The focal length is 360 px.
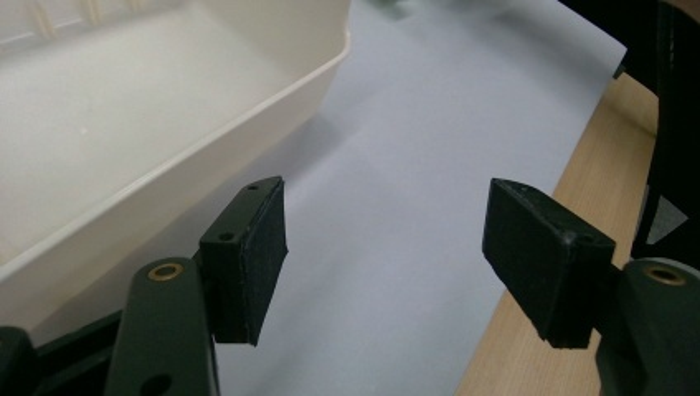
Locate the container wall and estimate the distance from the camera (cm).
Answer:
(165, 174), 11.6 cm

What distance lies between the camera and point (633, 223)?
0.26 m

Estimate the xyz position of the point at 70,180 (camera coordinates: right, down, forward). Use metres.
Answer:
(-0.121, -0.007, 0.154)

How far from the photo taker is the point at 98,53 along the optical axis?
0.632ft

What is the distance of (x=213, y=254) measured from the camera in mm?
72

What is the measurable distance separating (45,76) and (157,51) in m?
0.06

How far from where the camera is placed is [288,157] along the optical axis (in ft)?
0.64

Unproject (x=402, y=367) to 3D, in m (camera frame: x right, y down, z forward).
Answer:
(0.023, 0.074, 0.154)

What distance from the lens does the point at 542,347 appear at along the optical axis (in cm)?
18.2

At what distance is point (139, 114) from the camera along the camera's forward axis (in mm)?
181

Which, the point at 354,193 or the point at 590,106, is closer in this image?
the point at 354,193

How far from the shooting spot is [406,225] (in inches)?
7.64

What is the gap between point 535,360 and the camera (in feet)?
0.58

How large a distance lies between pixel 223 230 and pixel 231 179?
10.5 cm

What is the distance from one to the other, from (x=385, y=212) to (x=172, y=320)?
14.6 centimetres

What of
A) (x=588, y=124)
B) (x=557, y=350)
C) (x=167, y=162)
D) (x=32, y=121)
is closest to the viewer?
(x=167, y=162)

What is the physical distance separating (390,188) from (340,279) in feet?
0.21

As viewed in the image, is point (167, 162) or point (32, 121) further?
point (32, 121)
